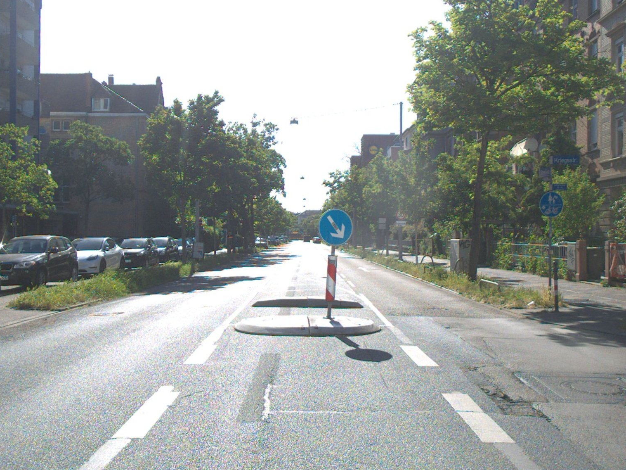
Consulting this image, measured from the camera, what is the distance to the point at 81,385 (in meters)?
6.98

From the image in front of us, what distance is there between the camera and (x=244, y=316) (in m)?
13.1

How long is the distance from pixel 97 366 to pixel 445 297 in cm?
1212

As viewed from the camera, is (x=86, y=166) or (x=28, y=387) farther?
(x=86, y=166)

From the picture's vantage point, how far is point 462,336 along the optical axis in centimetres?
1050

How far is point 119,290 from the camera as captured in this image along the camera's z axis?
19.4m

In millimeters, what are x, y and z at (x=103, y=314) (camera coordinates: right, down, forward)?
(-4314, 1569, 13649)

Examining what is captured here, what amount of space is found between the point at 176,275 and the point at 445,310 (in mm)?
15555

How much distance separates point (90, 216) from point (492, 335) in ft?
202

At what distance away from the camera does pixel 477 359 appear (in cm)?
862

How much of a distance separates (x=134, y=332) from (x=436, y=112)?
11166 millimetres

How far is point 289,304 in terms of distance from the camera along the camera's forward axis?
49.3 ft

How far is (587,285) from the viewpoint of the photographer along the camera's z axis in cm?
2149

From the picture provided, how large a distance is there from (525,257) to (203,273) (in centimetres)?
1459

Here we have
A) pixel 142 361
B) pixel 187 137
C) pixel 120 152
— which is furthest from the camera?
pixel 120 152

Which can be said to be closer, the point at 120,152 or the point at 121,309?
the point at 121,309

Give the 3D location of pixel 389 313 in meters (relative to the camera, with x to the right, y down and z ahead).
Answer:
(1.59, 1.56, 13.96)

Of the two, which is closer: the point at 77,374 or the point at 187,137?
the point at 77,374

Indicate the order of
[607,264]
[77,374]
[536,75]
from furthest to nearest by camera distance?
[607,264]
[536,75]
[77,374]

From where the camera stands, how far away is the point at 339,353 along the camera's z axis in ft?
29.2

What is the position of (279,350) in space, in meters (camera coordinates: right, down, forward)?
(-0.45, 1.50, 9.08)

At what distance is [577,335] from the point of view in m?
11.1

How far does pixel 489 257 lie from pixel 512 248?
11.5 feet
